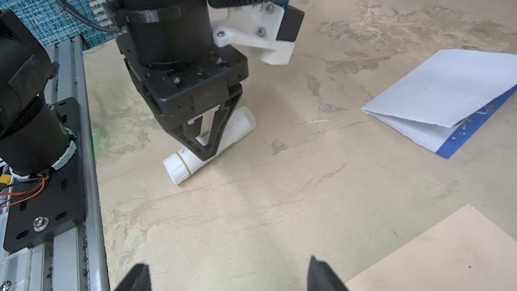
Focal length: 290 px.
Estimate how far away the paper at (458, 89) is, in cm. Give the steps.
Real size ≈ 8.3 cm
Edge pixels: (428, 59), (487, 118)
Apparent size = √((487 − 428)² + (118 − 59)²) = 83 px
Depth = focal length × real size / apparent size = 290 × 8.3 / 83 = 29.0 cm
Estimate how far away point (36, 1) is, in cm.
51.8
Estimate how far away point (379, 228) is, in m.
0.21
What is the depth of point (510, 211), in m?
0.20
